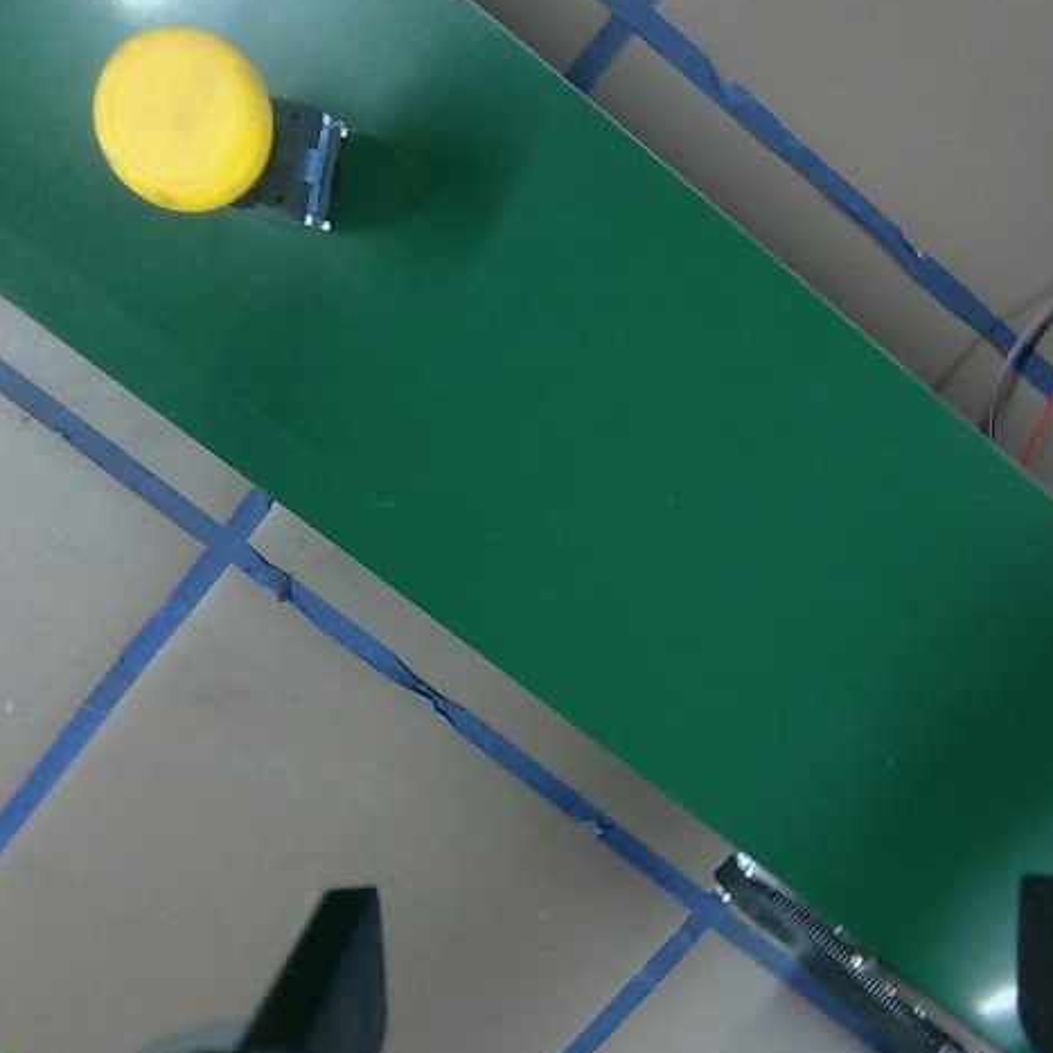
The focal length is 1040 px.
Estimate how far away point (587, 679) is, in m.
0.32
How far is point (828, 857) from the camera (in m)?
0.34
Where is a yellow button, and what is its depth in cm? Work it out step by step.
Position in the image: (183, 100)
Endpoints: (95, 119), (271, 119)
Span in pixels = 271 − 95 = 176 px
True span ≈ 4.2 cm
Distance from the camera = focal length × true span ÷ span in pixels = 1040 × 4.2 ÷ 176 = 24.8 cm
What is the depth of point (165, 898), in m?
0.41
